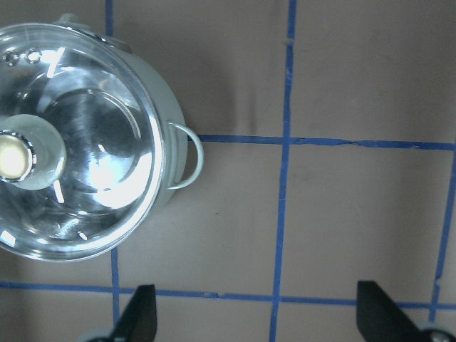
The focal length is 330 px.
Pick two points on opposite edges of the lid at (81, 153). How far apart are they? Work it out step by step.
True size ≈ 23.1 cm
Endpoints: (81, 33), (81, 258)
Apparent size = 258 − 33 = 225 px
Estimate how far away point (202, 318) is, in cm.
50.4
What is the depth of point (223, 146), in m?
0.460
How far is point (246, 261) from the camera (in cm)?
48.6
